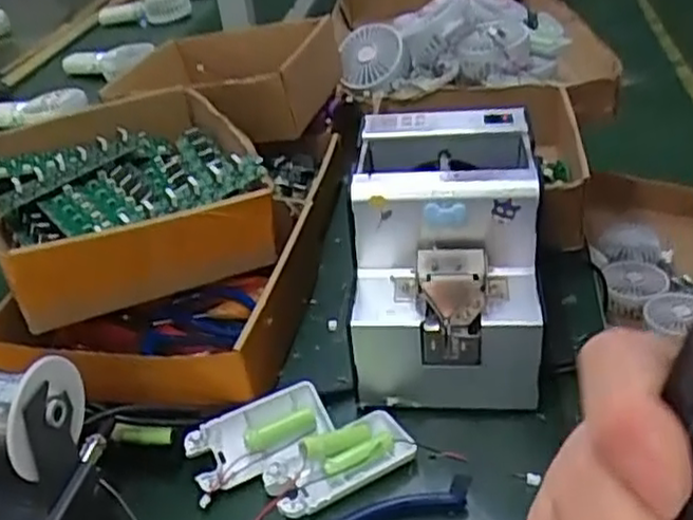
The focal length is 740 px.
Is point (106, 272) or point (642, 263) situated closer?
point (106, 272)

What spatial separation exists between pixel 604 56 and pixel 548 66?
0.09 meters

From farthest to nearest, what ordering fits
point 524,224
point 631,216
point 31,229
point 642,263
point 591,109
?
point 631,216 > point 642,263 > point 591,109 > point 31,229 > point 524,224

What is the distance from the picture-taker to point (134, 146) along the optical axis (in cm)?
64.2

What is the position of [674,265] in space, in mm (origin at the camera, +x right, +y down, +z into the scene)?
(476, 8, 1092)

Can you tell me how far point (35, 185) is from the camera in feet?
1.97

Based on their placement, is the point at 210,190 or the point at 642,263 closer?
the point at 210,190

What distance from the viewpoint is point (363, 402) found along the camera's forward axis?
1.698 feet

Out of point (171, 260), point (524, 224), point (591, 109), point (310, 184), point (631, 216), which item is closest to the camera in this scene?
point (524, 224)

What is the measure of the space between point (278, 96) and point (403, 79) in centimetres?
22.7

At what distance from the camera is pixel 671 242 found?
1095 millimetres

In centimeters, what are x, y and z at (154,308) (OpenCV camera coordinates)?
(-15.1, 3.8, 58.2)

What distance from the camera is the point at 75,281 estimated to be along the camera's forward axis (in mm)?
510

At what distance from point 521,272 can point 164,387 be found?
0.26m

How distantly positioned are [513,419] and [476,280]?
0.333 ft

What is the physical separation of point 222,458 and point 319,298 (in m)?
0.18

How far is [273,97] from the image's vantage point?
0.67 metres

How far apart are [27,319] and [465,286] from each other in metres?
0.30

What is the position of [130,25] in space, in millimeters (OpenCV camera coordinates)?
(-400, -434, 1370)

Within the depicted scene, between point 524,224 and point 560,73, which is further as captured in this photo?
point 560,73

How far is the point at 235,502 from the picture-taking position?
0.47m

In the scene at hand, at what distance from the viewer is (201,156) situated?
62.8cm

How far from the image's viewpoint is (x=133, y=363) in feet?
1.64
